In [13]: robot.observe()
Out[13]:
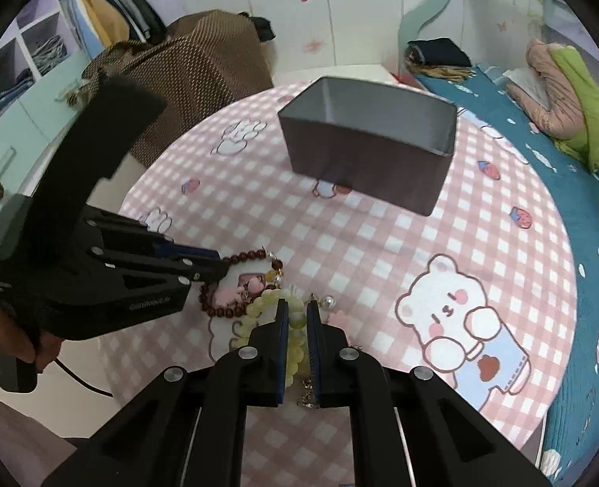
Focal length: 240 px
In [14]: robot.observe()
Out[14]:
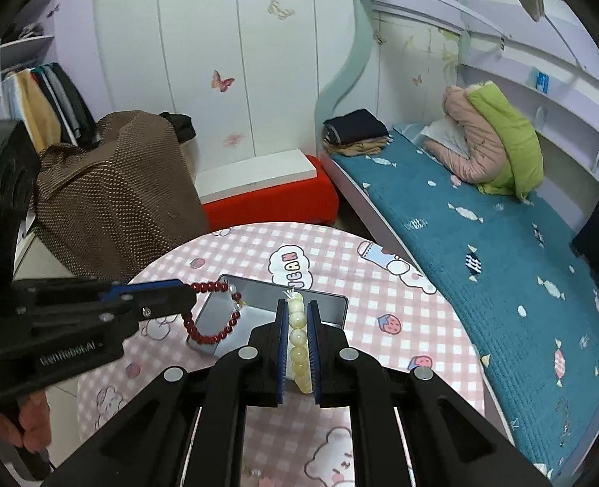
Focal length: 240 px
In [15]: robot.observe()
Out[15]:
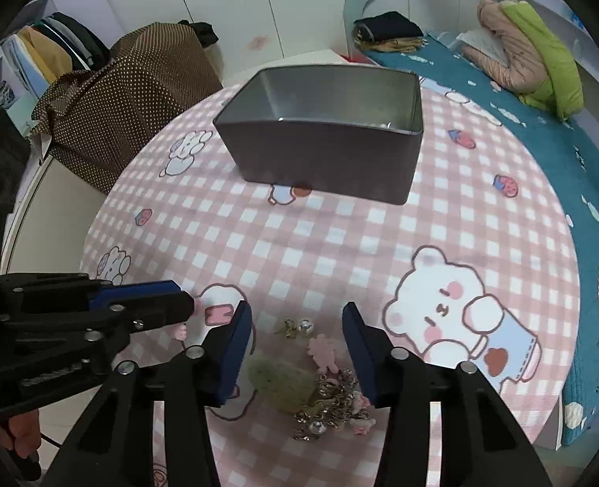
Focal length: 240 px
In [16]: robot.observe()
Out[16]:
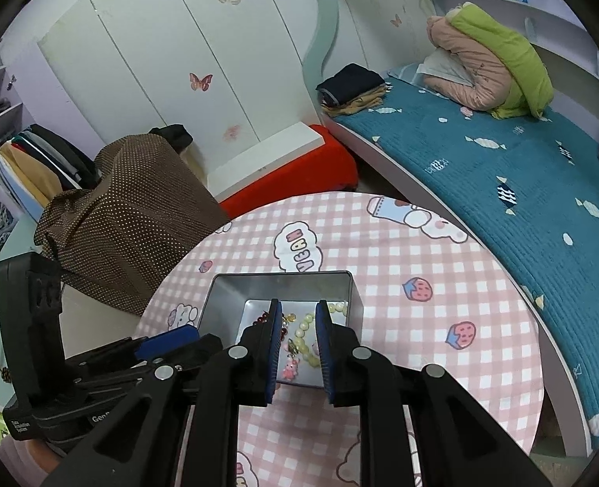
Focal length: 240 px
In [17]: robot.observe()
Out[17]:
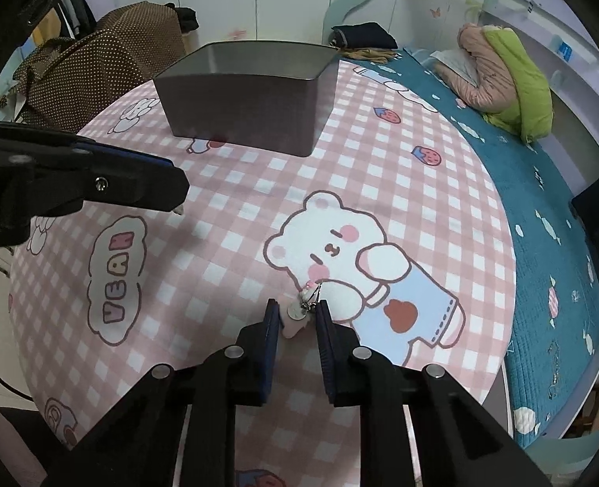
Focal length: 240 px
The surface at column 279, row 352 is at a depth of 117 millimetres.
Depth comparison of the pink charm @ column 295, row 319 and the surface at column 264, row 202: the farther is the surface at column 264, row 202.
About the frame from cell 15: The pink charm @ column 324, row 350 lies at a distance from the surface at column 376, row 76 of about 211 millimetres.
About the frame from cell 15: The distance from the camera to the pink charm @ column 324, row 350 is 133 millimetres.
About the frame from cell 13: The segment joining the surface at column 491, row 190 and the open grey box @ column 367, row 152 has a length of 148 millimetres.
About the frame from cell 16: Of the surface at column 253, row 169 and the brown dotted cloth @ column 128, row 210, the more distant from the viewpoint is the surface at column 253, row 169.
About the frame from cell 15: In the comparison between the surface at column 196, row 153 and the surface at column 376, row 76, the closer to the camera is the surface at column 376, row 76.
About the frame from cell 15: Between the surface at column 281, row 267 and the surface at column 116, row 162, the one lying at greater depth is the surface at column 116, row 162.
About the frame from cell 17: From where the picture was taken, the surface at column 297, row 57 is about 145 millimetres away.
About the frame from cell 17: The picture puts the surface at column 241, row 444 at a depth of 92 millimetres.
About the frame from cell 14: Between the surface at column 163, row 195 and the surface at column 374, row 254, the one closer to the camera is the surface at column 374, row 254.
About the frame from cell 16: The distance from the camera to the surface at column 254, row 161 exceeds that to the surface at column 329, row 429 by 982 millimetres.
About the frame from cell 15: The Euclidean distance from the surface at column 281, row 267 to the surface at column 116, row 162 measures 808 millimetres.
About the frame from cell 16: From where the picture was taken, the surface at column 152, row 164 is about 690 millimetres away.
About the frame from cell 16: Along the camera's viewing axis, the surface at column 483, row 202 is 529 millimetres out.
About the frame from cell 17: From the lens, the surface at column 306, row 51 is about 156 millimetres away.
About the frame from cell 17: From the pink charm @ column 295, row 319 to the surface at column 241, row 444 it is 78 millimetres.
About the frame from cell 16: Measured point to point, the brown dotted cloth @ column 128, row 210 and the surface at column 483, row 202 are 981 millimetres apart.
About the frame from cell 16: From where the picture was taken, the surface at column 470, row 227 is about 528 millimetres away.
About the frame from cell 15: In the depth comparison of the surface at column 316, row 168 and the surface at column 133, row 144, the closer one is the surface at column 316, row 168.
